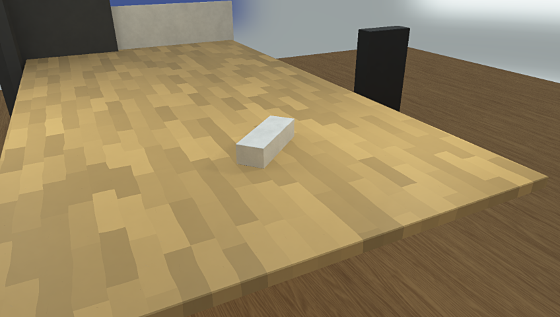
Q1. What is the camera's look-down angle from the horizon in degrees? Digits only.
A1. 26

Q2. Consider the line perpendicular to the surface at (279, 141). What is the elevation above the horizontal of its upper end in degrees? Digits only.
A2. 0

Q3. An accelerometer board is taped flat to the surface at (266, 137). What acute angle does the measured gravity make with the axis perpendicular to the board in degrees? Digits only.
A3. 0

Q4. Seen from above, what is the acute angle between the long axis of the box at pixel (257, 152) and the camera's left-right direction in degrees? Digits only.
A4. 69

